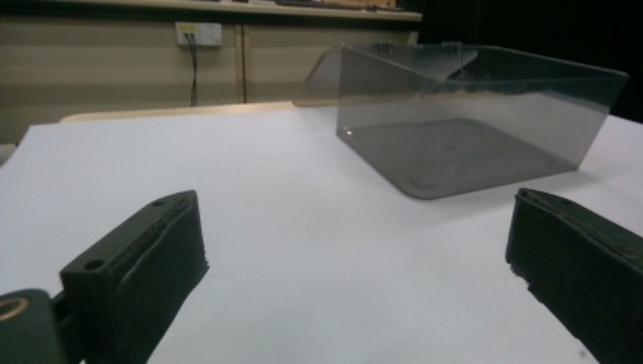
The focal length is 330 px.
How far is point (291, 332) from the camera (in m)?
0.162
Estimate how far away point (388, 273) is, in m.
0.200
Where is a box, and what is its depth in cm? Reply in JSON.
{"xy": [463, 114], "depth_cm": 23.8}
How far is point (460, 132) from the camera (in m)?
0.247
